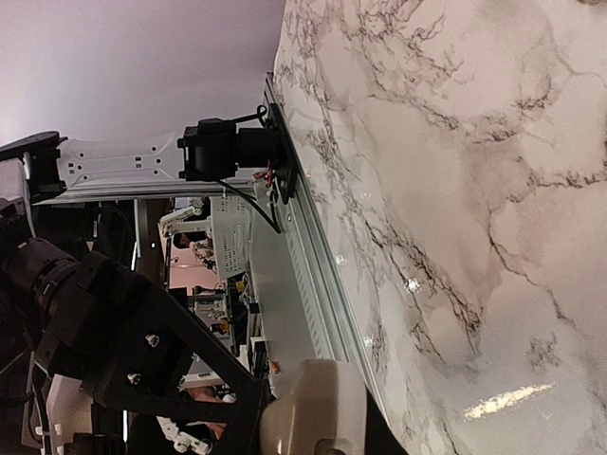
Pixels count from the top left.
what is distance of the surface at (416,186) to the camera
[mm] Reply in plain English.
I'd estimate 175 mm.
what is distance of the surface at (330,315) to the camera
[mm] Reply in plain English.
I'd estimate 319 mm.
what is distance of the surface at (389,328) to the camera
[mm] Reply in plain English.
I'd estimate 207 mm.
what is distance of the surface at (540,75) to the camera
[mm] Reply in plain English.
I'd estimate 88 mm.
